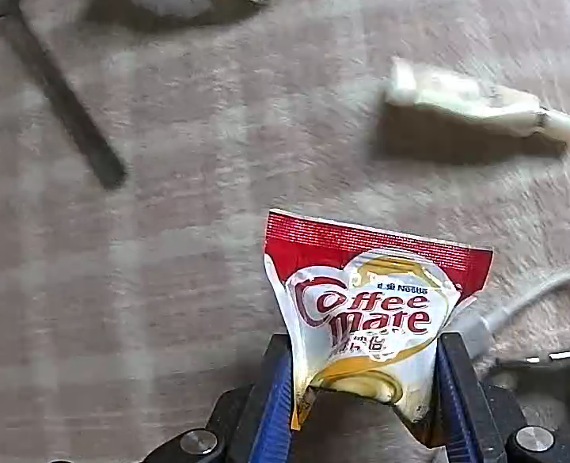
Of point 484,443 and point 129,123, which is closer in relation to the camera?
point 484,443

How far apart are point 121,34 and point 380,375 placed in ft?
0.617

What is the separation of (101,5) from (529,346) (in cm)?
24.2

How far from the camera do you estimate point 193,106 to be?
0.195 metres

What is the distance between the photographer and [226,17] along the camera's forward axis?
19.8 centimetres

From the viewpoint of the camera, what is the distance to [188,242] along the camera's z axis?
0.188 metres

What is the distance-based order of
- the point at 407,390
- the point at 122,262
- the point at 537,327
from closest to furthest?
the point at 407,390
the point at 537,327
the point at 122,262

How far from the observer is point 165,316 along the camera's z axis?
0.614ft

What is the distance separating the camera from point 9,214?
208 millimetres

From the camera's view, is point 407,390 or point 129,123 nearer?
point 407,390

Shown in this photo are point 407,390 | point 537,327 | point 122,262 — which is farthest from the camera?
point 122,262

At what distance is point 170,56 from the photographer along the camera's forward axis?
20.1 cm

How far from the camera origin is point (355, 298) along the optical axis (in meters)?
0.115

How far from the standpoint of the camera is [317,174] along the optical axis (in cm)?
18.1

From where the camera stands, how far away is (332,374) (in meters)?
0.110

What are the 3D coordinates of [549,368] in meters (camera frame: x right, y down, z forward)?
(0.091, 0.050, 0.149)

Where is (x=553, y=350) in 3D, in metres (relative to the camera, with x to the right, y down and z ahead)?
(0.095, 0.044, 0.152)

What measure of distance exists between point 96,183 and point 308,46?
106mm

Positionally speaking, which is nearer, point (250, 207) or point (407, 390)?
point (407, 390)

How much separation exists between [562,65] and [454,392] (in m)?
0.151

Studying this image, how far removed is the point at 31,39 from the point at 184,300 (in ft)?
0.531

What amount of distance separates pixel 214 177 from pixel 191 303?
0.162ft

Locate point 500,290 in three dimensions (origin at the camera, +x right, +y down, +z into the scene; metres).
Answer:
(0.077, 0.022, 0.163)
